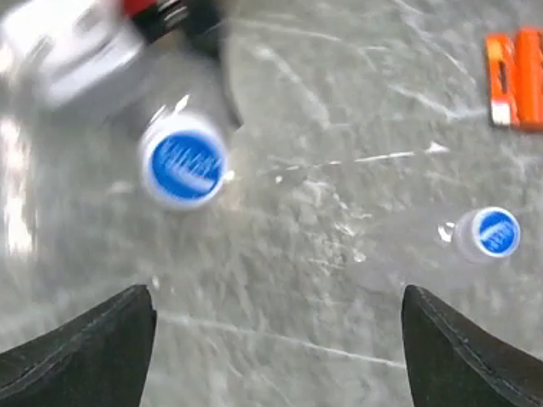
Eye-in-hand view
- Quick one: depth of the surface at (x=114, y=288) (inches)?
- 18.9 in
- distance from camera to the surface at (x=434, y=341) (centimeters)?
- 10.9 cm
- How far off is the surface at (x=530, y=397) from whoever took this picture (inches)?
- 2.9 in
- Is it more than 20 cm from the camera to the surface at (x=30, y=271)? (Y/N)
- Y
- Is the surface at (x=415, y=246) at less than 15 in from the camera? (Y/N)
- N
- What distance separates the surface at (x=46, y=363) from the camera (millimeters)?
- 93 mm
